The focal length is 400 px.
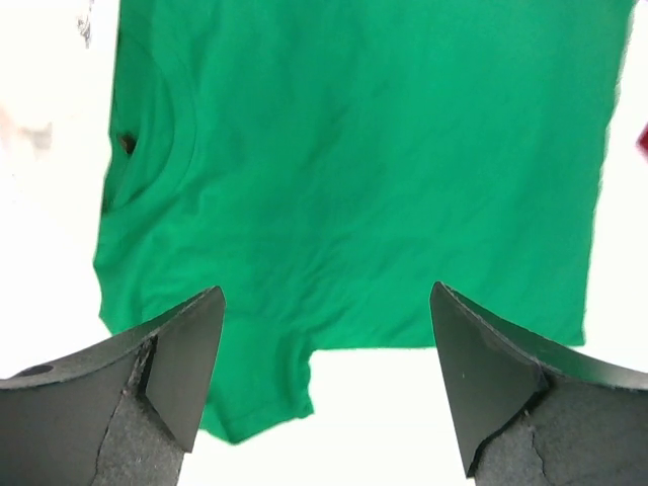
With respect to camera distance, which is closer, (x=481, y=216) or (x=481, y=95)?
(x=481, y=95)

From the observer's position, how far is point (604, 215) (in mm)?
512

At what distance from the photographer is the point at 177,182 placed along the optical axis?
33.8 centimetres

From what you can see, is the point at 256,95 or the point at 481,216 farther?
the point at 481,216

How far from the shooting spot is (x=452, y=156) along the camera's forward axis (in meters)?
0.418

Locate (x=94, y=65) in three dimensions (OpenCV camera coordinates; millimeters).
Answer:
(-162, -124, 271)

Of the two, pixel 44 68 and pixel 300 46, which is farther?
pixel 300 46

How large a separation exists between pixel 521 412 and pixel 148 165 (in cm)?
33.1

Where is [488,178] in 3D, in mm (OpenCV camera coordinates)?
(175, -73, 436)

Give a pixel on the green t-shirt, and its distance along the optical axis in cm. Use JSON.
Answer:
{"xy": [344, 152], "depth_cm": 38.3}

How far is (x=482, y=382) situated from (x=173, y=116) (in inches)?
12.44

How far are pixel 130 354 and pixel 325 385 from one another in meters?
0.372

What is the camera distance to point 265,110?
350mm

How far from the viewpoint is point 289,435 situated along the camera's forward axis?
0.426 m

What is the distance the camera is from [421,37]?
0.378 m

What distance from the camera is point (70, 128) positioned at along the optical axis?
295 mm

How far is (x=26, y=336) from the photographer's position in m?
0.342

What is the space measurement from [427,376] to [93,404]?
446mm
